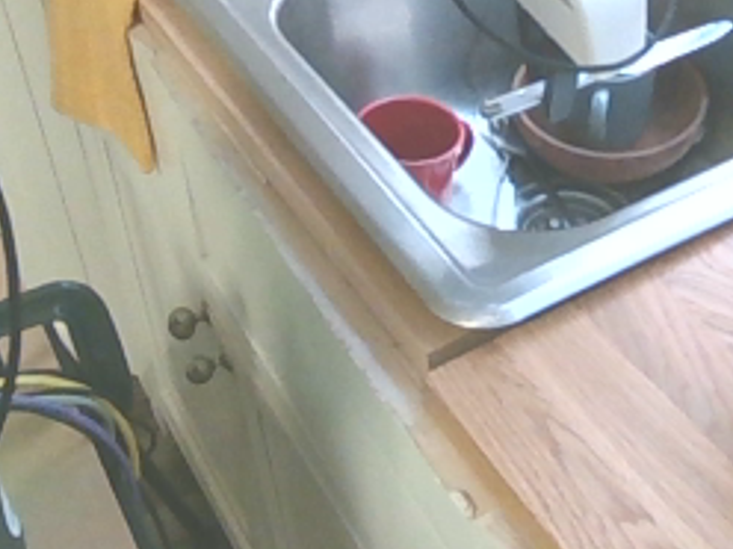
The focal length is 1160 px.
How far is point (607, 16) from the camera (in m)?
0.714
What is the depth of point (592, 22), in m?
0.711
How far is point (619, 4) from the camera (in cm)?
71.4
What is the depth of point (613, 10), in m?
0.714
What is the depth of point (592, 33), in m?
0.716
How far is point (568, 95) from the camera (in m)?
0.853
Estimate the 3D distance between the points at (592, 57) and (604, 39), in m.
0.014
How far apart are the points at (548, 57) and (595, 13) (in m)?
0.121
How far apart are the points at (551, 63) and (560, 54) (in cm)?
1.3
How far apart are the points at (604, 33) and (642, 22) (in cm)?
2.8
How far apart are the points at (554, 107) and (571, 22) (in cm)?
12.4
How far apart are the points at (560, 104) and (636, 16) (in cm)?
15.0
